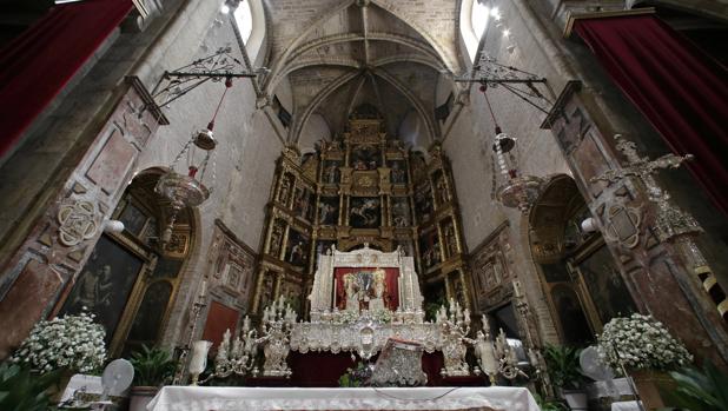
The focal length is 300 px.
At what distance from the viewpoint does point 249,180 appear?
40.2 feet

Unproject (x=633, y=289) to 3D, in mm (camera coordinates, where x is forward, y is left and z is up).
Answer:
(4273, -3804, -1182)

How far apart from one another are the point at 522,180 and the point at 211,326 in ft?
29.6

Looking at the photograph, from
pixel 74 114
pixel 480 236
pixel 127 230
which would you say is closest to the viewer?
pixel 74 114

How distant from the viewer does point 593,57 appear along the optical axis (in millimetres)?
5891

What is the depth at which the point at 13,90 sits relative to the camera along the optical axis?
392 centimetres

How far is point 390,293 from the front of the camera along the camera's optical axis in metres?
11.4

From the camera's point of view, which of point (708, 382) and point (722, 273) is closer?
point (708, 382)

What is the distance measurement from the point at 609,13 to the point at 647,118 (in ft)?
7.93

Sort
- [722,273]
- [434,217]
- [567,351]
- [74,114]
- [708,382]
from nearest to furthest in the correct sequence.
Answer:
[708,382], [722,273], [74,114], [567,351], [434,217]

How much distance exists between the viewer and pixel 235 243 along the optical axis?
422 inches

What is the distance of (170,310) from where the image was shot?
8008 mm

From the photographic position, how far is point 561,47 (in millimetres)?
5980

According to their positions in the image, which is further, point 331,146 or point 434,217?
point 331,146

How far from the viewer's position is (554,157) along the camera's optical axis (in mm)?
7129

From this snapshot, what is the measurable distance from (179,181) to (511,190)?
226 inches

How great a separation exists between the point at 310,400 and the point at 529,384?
6.83m

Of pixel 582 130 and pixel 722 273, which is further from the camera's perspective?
pixel 582 130

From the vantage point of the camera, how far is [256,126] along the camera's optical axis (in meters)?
12.9

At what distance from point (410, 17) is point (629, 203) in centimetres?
1410

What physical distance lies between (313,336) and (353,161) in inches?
476

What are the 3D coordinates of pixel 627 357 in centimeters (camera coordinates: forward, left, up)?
(371, -323, -186)

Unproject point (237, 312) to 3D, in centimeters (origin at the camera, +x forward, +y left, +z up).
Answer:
(1037, 434, -368)
